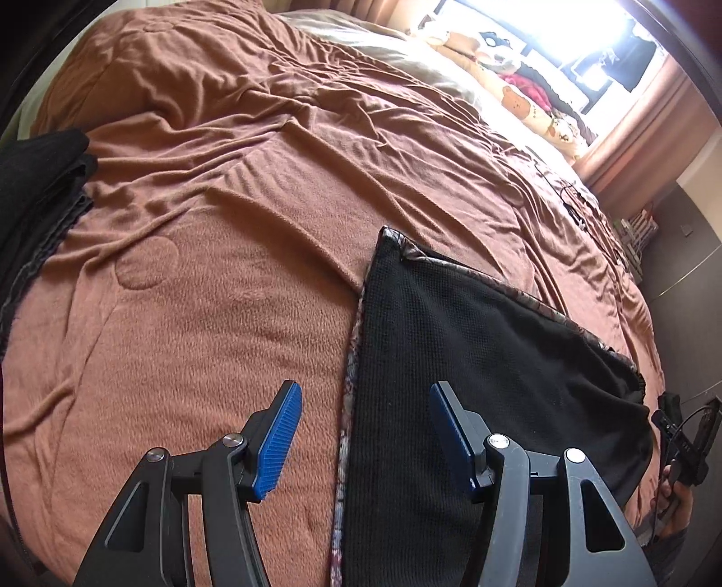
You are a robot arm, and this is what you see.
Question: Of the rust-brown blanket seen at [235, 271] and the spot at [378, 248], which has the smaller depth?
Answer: the rust-brown blanket seen at [235, 271]

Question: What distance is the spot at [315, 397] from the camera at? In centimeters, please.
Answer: 16.0 cm

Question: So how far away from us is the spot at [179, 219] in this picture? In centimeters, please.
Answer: 18.0 cm

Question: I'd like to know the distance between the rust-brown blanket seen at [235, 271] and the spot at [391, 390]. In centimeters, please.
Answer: 13.1 cm

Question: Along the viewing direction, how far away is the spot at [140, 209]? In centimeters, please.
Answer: 16.5 cm

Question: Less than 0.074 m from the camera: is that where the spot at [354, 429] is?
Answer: no

